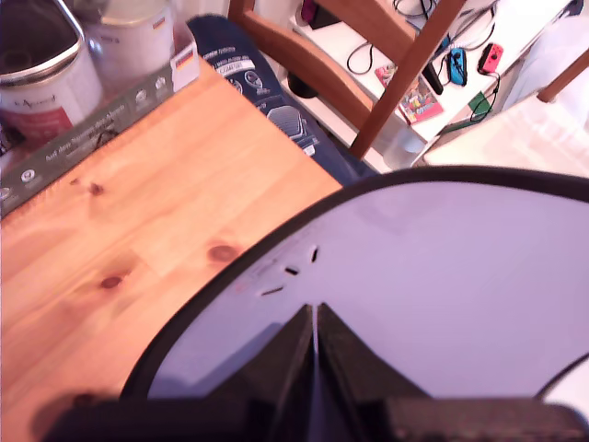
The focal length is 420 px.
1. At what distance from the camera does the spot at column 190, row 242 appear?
Around 43.4cm.
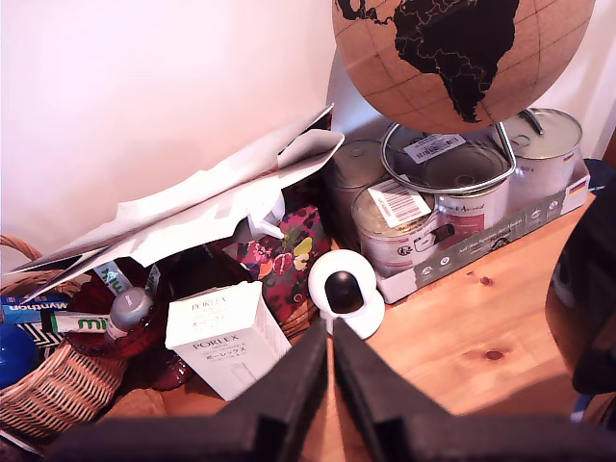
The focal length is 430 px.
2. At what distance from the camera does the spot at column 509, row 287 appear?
Around 55.4cm.
